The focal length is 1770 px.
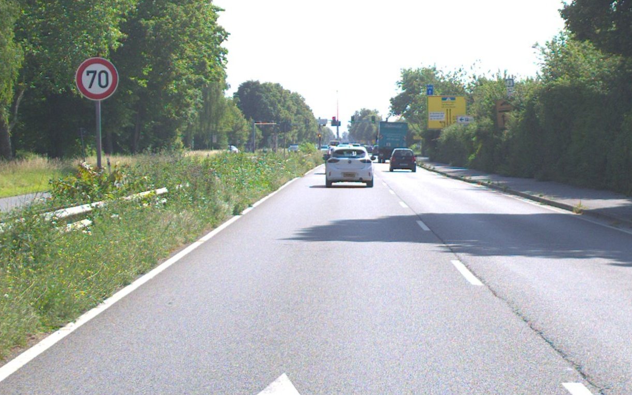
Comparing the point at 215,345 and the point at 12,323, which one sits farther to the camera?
the point at 215,345

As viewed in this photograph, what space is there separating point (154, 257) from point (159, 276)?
229 millimetres

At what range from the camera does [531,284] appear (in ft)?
64.3

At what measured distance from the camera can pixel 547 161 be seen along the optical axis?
77.6 metres

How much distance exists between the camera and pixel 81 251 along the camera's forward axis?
17161 mm

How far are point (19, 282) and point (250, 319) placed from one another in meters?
2.30

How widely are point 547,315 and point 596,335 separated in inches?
65.7

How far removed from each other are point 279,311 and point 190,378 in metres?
4.57

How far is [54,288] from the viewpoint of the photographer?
14.2 meters

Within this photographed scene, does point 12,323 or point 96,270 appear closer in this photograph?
point 12,323

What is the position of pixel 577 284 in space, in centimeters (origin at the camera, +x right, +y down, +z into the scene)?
(290, 96, 1959)

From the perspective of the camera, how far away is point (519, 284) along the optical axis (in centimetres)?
1951

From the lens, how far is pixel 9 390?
11.2 meters

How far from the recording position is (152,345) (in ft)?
45.0

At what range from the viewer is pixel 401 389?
11.2m

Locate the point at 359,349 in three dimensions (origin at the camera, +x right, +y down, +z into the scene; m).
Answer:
(0.32, 1.14, 13.36)

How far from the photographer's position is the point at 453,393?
11037 mm

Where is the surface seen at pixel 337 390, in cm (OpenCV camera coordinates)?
(14, 120, 1113)

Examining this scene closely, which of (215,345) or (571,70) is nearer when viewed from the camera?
(215,345)

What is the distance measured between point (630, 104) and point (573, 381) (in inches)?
1781

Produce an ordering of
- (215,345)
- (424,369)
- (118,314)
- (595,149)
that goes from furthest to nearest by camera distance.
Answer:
(595,149)
(118,314)
(215,345)
(424,369)

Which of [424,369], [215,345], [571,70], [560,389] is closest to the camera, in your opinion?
[560,389]

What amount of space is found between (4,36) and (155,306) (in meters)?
54.1
